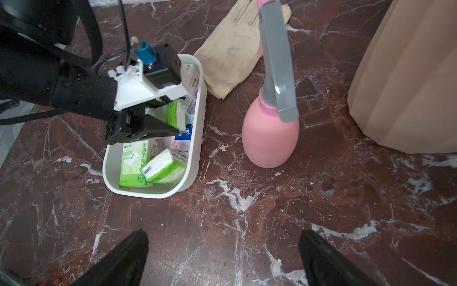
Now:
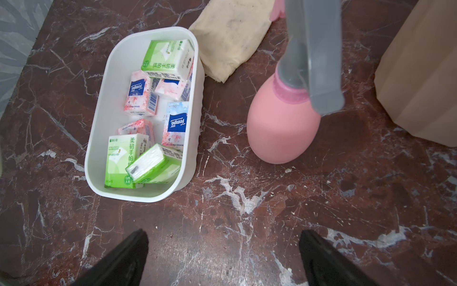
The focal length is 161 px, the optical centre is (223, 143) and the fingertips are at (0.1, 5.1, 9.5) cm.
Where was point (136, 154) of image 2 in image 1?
[147, 157]
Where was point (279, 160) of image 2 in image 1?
[269, 164]
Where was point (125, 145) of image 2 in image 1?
[138, 150]
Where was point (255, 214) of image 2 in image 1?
[249, 212]
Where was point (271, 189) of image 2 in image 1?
[263, 190]
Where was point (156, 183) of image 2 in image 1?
[163, 184]
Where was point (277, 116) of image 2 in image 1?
[263, 126]
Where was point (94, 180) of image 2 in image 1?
[111, 180]
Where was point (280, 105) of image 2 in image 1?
[265, 118]
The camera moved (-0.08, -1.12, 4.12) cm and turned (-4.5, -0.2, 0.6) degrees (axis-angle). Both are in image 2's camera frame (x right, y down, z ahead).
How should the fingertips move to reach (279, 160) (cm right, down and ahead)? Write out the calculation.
In image 1: (269, 164)
Lens distortion: small
With the camera's turn undone = (269, 164) rotated by (4.5, 0.2, -0.6) degrees = (269, 151)
Parallax in x = 269 - 279 = -10 px
Pixels from centre = 269 - 223 = 46 px
Depth = (focal length × move right - pixels from centre × move ahead) / parallax = (161 × (-0.08) - 46 × 4.12) / (-10) = (-12.88 - 189.52) / (-10) = -202.4 / (-10) = 20.2 cm
Right of the camera ≈ 7.2 cm
Down from the camera ≈ 2.0 cm
From the fingertips = (right, down, depth) - fingertips = (7.2, 2.0, 20.2) - (0.1, 5.1, 9.5) = (7.1, -3.1, 10.7) cm
Between the fingers? no
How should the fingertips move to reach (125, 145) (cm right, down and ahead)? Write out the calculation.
In image 1: (138, 150)
Lens distortion: small
With the camera's turn undone = (138, 150) rotated by (4.5, 0.2, -0.6) degrees = (139, 138)
Parallax in x = 139 - 125 = 14 px
Pixels from centre = 139 - 223 = -84 px
Depth = (focal length × move right - pixels from centre × move ahead) / parallax = (161 × (-0.08) - (-84) × 4.12) / 14 = (-12.88 - (-346.08)) / 14 = 333.2 / 14 = 23.8 cm
Right of the camera = (x - centre x) × depth / focal length = (125 - 223) × 23.8 / 161 = -14.5 cm
Down from the camera = (y - centre y) × depth / focal length = (145 - 143) × 23.8 / 161 = 0.3 cm
From the fingertips = (right, down, depth) - fingertips = (-14.5, 0.3, 23.8) - (0.1, 5.1, 9.5) = (-14.6, -4.8, 14.3) cm
Between the fingers? no
